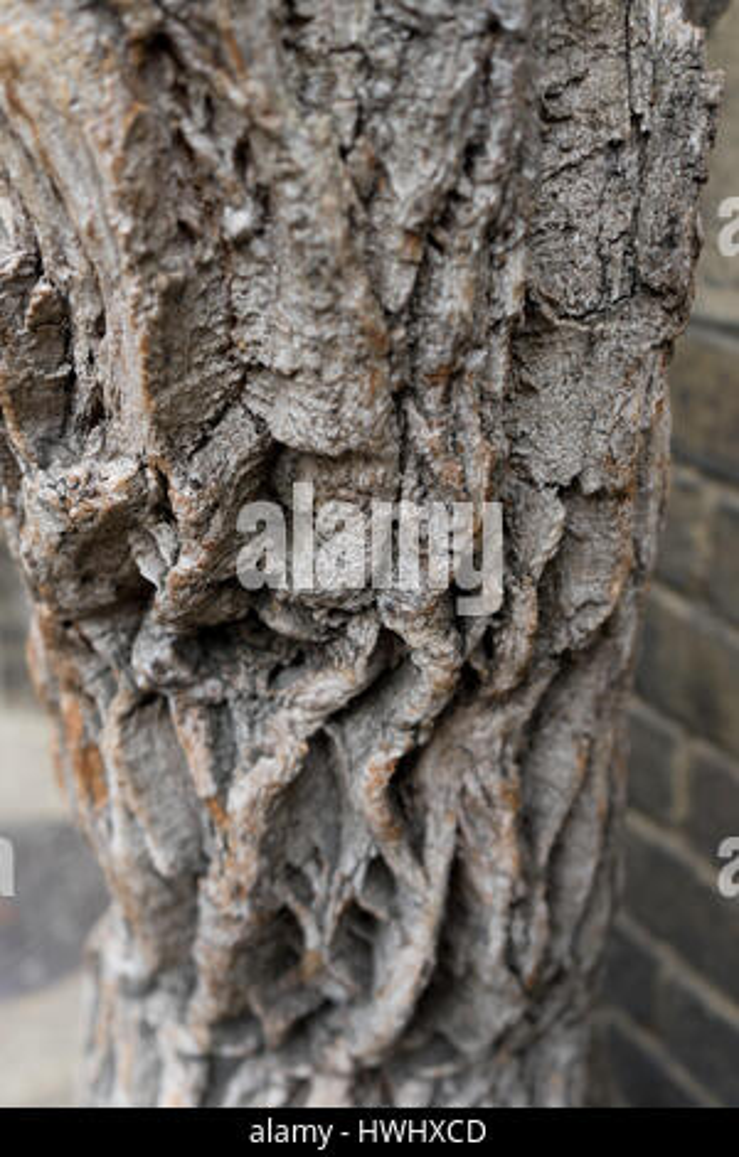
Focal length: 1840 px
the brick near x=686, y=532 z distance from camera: 105.4cm
